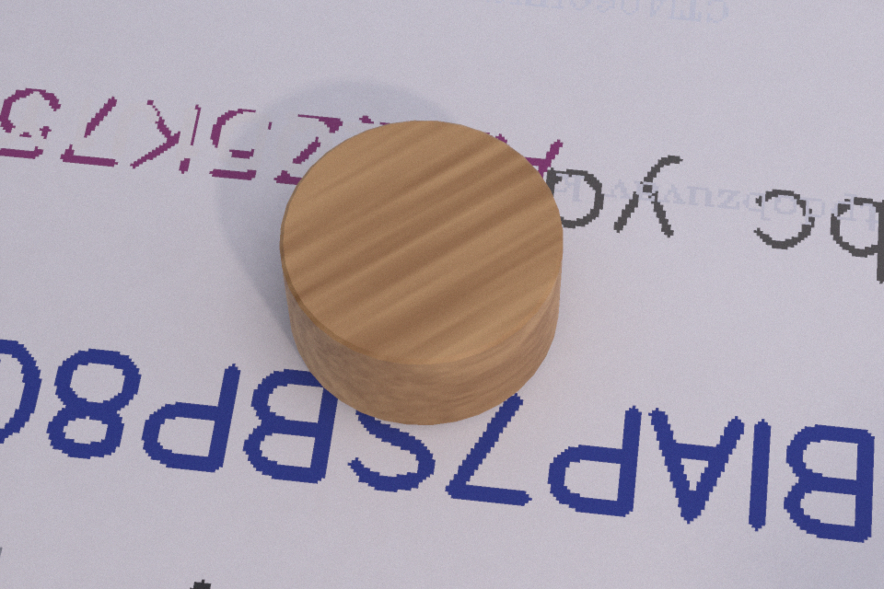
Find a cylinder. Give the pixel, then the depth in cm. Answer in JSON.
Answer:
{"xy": [422, 271], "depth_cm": 42.9}

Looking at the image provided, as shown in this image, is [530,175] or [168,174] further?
[168,174]

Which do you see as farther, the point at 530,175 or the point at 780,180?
the point at 780,180

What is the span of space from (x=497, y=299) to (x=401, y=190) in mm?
31

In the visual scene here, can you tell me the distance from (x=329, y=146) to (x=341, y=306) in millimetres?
61

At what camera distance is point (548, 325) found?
43.9cm

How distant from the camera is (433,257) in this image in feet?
1.41

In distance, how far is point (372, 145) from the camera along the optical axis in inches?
17.44

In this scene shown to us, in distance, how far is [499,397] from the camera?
17.40 inches

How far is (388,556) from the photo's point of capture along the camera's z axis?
0.43 m

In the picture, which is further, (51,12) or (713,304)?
(51,12)

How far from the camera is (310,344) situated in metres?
0.44

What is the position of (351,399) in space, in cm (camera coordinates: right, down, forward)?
(-1.8, 2.1, 44.2)

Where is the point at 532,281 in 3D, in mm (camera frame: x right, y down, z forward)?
(17, -3, 428)

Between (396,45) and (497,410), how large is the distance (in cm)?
9.2

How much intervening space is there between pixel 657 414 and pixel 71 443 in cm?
11.7

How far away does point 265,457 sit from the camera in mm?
441

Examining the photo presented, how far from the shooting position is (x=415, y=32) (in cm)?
49.0
